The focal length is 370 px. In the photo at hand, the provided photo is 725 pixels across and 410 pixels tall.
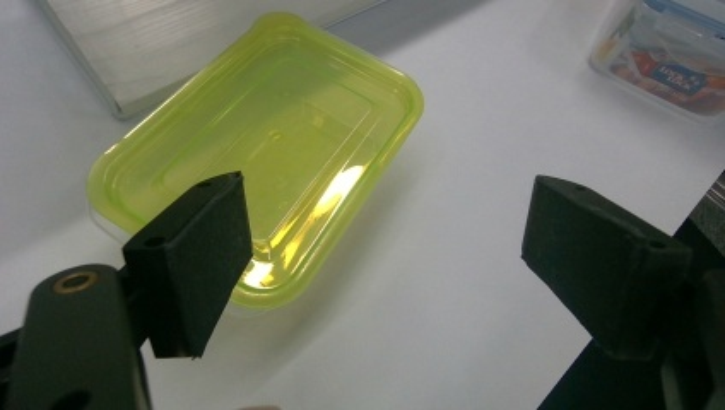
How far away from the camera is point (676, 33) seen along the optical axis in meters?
0.26

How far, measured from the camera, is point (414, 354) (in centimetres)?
19.1

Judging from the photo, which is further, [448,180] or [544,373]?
[448,180]

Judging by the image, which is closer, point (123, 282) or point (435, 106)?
point (123, 282)

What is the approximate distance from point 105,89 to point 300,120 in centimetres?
11.8

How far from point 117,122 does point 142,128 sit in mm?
76

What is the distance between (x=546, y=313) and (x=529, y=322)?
0.01m

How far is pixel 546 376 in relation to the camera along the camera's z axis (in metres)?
0.20

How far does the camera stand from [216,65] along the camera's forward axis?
197 mm

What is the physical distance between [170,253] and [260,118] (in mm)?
188

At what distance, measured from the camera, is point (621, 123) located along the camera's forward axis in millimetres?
291

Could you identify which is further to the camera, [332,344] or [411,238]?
[411,238]

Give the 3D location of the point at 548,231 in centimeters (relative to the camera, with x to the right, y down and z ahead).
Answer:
(4.8, 0.7, 9.5)

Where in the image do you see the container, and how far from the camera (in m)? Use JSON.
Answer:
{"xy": [265, 163], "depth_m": 0.230}

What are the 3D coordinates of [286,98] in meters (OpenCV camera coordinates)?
(-0.052, -0.074, 0.255)

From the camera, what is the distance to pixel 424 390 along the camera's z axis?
7.24 inches

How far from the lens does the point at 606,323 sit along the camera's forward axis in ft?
0.26

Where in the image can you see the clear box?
[660,41]

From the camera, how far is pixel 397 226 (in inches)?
8.77
